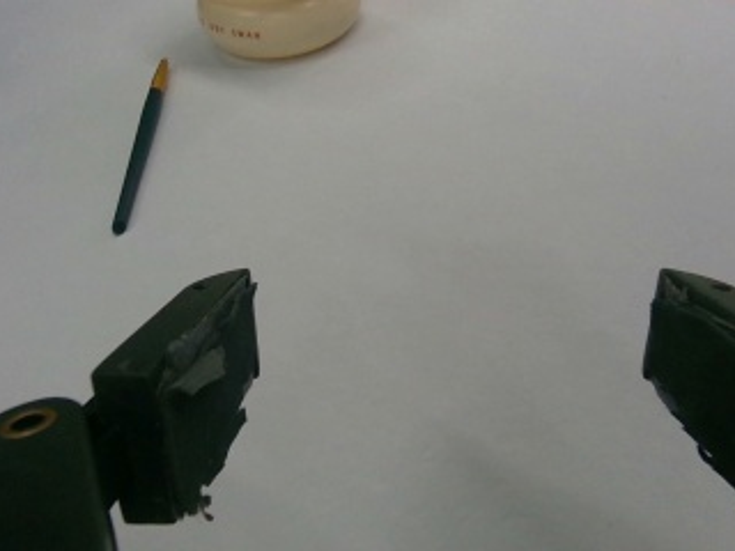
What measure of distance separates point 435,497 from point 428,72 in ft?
0.735

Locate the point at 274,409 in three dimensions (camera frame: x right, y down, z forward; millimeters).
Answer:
(-30, 43, 164)

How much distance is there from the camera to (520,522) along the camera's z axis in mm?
133

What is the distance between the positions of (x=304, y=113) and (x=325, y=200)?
69mm

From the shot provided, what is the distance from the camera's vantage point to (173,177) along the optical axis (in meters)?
0.244

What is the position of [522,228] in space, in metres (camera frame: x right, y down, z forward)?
(0.063, -0.019, 0.198)

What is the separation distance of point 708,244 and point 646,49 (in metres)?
0.148

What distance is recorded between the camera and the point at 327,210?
0.716 ft

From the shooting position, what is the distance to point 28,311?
0.665 ft

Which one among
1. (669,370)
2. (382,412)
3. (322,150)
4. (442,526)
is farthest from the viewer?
(322,150)

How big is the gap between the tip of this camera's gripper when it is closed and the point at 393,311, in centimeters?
7.1

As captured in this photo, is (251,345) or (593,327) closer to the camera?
(251,345)

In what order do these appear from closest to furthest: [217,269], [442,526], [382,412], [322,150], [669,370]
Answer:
[669,370] → [442,526] → [382,412] → [217,269] → [322,150]

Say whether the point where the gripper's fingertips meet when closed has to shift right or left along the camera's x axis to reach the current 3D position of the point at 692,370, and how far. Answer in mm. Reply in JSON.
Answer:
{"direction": "right", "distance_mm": 37}

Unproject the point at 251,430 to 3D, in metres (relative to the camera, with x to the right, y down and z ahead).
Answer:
(-0.036, 0.049, 0.160)

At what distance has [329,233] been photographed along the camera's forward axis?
0.686ft

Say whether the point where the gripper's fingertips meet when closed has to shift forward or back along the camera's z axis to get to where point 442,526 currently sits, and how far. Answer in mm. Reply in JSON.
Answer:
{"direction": "forward", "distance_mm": 24}

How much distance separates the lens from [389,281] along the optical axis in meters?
0.190

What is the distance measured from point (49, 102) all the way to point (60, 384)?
0.655ft

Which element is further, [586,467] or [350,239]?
[350,239]

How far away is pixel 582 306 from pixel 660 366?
0.290ft

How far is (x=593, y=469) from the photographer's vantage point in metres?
0.139

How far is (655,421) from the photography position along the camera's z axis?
0.144 metres

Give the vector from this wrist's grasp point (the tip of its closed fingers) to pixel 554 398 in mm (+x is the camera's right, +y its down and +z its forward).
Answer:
(42, 32, 42)

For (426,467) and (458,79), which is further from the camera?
(458,79)

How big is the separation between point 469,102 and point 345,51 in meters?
0.092

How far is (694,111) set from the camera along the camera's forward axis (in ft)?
0.756
